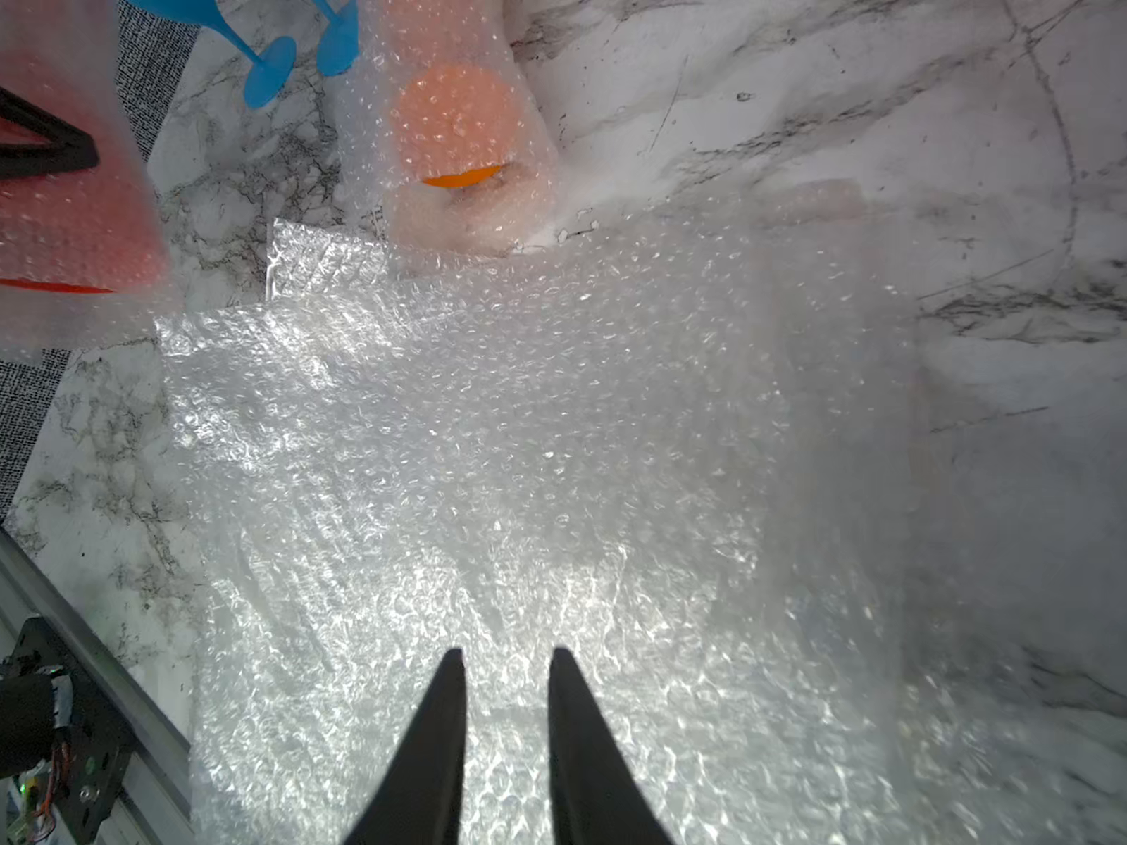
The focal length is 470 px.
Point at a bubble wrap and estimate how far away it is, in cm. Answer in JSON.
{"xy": [437, 113], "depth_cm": 24.0}
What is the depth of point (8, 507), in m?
0.543
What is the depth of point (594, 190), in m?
0.268
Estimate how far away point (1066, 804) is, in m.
0.138
